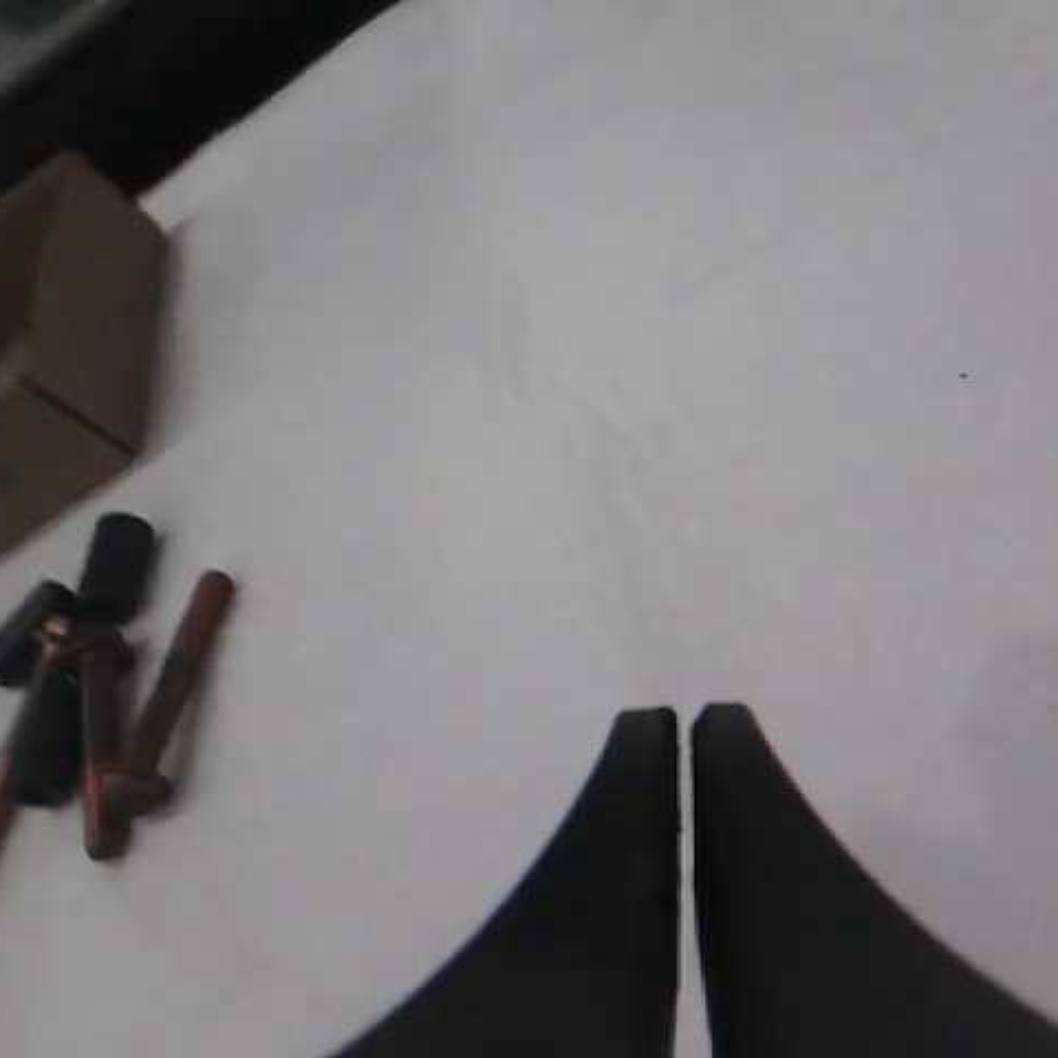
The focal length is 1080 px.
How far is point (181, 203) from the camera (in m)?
0.532
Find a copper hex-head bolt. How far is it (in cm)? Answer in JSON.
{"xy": [137, 787], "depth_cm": 30.5}
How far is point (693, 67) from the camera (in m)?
0.387
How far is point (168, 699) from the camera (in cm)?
32.2
